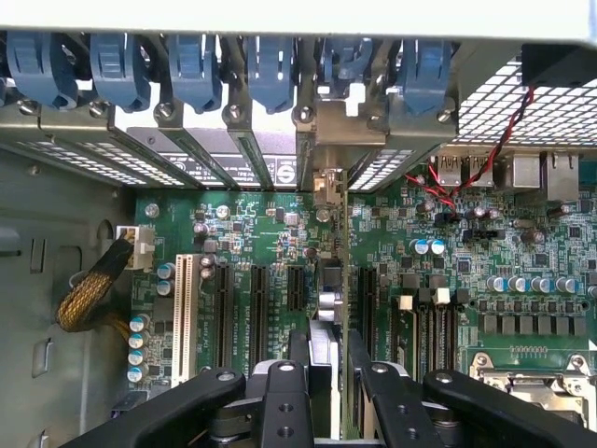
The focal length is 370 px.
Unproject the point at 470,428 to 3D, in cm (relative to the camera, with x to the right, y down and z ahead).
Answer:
(4.5, 5.3, 9.6)

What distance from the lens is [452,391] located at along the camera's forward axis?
0.100 meters

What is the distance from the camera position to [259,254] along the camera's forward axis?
21.2cm

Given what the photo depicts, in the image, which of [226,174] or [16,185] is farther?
[226,174]

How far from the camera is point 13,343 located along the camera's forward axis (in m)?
0.136

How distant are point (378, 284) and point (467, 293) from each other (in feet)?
0.157

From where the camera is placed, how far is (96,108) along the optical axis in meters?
0.105

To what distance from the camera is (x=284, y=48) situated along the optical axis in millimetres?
93

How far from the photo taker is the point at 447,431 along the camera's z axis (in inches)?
3.80

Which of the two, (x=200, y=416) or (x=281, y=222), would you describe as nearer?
(x=200, y=416)

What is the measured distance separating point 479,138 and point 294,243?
0.109m

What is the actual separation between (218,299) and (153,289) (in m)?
0.039

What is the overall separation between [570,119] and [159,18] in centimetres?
15.6

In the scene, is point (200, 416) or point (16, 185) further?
point (16, 185)

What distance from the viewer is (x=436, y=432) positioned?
0.077 meters

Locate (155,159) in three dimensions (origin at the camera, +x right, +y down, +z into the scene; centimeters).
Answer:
(-5.7, -2.7, 14.6)

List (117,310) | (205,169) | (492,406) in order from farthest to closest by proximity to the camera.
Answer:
1. (117,310)
2. (205,169)
3. (492,406)

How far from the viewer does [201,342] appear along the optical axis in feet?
0.685

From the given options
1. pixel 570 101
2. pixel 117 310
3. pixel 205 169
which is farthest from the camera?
pixel 117 310

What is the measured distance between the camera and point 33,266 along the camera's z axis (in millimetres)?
144

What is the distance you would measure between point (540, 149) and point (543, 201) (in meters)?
0.027

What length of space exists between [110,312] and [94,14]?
0.535 ft

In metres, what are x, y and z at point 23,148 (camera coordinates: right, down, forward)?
(-0.093, -0.027, 0.123)
